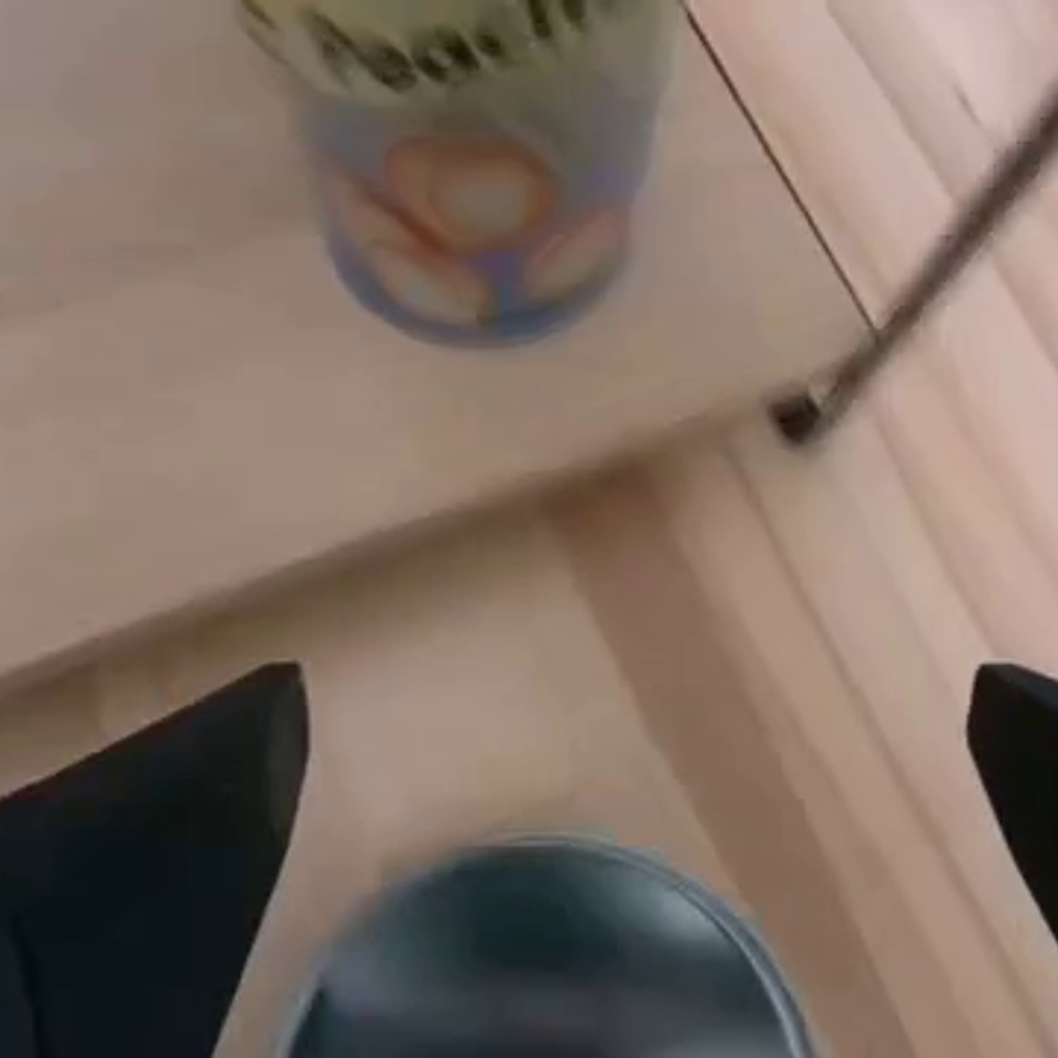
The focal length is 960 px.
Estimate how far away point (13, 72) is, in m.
0.21
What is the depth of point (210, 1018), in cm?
8.4
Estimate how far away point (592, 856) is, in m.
0.19
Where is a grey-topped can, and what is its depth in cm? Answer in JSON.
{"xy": [545, 941], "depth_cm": 18.6}
